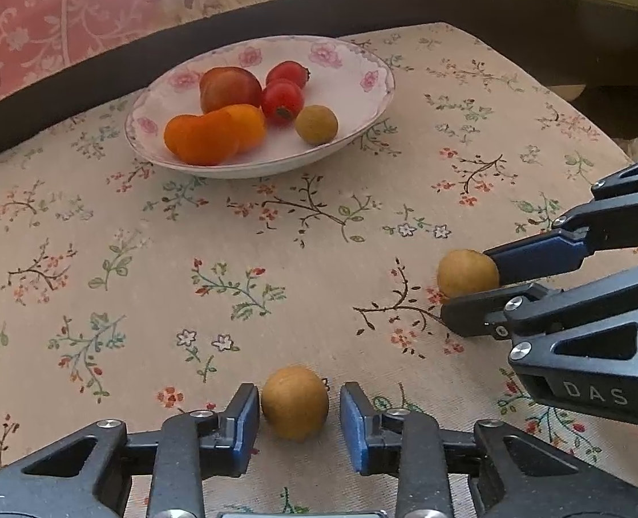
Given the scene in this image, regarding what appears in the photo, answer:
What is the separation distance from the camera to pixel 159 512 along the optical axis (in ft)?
0.193

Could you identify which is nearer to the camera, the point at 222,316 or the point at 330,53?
the point at 222,316

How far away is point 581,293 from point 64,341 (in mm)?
227

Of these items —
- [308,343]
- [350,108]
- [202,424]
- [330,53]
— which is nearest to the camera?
[202,424]

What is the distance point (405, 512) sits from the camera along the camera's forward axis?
0.061 meters

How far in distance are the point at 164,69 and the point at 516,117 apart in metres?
0.305

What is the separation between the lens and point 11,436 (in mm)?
155

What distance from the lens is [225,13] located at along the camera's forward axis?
338mm

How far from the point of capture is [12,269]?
0.226m

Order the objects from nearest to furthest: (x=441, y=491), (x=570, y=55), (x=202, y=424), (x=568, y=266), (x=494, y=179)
(x=441, y=491) → (x=202, y=424) → (x=568, y=266) → (x=494, y=179) → (x=570, y=55)

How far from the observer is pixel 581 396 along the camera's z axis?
0.314 ft

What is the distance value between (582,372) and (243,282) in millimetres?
158

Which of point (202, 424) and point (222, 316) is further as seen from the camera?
point (222, 316)

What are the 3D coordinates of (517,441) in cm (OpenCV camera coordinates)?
(4.7, 4.2, 8.5)

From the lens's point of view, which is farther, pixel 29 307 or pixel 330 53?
pixel 330 53

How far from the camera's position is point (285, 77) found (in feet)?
0.948

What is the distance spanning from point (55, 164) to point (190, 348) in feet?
0.742

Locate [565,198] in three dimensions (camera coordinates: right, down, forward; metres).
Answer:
(0.152, -0.041, 0.231)

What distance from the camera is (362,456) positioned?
3.97 inches

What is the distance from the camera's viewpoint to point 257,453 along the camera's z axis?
153 millimetres

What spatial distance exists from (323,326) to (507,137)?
0.630 feet

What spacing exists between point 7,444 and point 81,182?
0.193 metres

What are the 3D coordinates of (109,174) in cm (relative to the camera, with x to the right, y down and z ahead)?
(-15.0, -6.4, 27.9)
